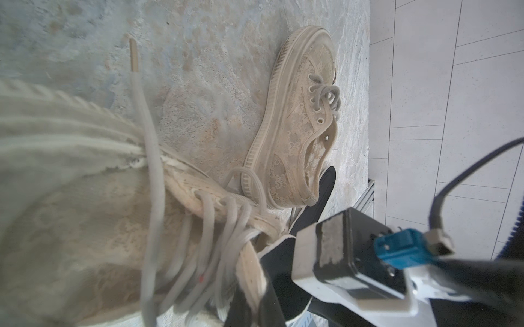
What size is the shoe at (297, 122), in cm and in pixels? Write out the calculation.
Physical size ≈ 22.9 cm
Edges: (273, 208), (324, 29)
Apparent size = √((324 - 273)² + (208 - 29)²) = 186 px
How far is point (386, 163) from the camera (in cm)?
63.1
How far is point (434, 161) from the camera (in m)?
0.544
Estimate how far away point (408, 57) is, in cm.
50.3
